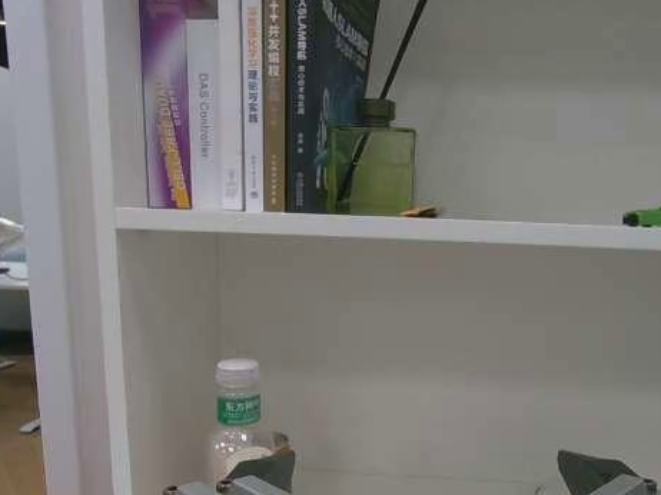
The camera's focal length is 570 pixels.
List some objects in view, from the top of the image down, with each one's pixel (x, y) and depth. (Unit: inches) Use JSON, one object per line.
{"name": "book", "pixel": [202, 35], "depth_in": 19.8}
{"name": "green glass diffuser bottle", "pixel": [372, 162], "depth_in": 22.6}
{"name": "white round object", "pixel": [229, 372], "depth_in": 20.7}
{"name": "clear plastic bottle", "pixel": [236, 438], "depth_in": 21.0}

